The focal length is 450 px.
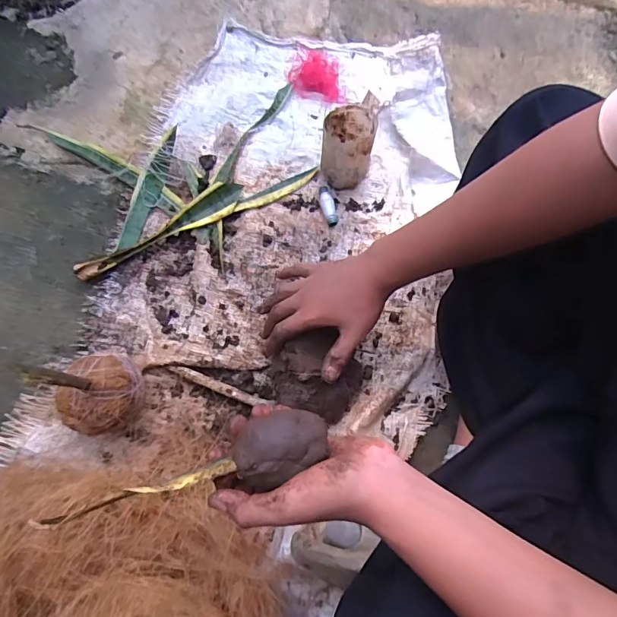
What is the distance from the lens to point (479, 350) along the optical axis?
0.485m

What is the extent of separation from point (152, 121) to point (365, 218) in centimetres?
35.7

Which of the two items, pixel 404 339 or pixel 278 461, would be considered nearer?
pixel 278 461

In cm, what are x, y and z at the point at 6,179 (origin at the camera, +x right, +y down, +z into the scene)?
(-43.9, -18.7, 65.7)

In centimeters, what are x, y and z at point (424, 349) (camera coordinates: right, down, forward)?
(14.5, 5.2, 56.4)

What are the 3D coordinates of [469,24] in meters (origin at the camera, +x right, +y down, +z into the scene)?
(0.272, -0.478, 0.762)

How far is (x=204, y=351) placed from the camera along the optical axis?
0.567 m

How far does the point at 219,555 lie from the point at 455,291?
0.406 m

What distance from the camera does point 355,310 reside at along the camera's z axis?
0.466 m

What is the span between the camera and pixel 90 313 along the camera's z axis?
22.58 inches

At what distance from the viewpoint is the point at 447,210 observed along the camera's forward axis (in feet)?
1.313

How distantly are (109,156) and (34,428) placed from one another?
0.387 metres

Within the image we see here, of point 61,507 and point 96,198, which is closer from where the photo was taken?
point 61,507

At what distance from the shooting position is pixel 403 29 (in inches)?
29.78

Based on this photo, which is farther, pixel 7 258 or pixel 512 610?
pixel 7 258

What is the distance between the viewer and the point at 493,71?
2.457 feet

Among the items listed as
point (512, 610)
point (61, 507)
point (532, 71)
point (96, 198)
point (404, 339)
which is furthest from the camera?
point (532, 71)

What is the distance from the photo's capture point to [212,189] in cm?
61.9

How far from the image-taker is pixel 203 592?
0.405 metres

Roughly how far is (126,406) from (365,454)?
286 mm

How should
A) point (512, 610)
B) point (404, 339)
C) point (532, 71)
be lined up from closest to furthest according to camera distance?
point (512, 610) < point (404, 339) < point (532, 71)

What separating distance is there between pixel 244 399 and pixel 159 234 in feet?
0.836

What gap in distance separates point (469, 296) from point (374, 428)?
0.193 meters
